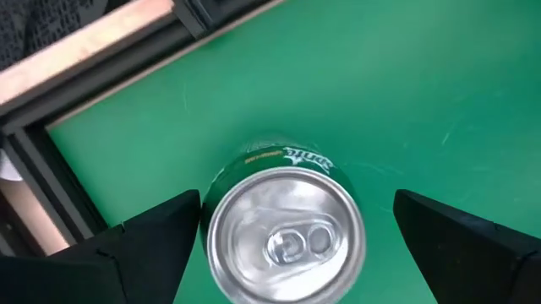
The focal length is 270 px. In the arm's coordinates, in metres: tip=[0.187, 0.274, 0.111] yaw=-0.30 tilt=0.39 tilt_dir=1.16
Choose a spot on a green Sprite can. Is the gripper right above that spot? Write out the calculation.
Green Sprite can: pixel (283, 236)
Going straight down, the gripper lands at: (298, 202)
Error right in the picture ~ -0.007 m
Error up in the picture ~ -0.011 m
Picture right, in the arm's axes = (cos(yaw), sin(yaw)) = (cos(-0.30), sin(-0.30)) = (0.955, -0.296)
Picture up, in the arm's axes = (-sin(yaw), cos(yaw)) = (0.296, 0.955)
Move = error right * picture right + error up * picture up = -0.007 * (0.955, -0.296) + (-0.011) * (0.296, 0.955) = (-0.010, -0.008) m
Goal = tip + move = (0.187, 0.274) + (-0.010, -0.008) = (0.177, 0.266) m
Distance to move = sqrt((-0.010)**2 + (-0.008)**2) = 0.013 m
Lined up (within 0.02 m)? 0.013 < 0.02, so yes
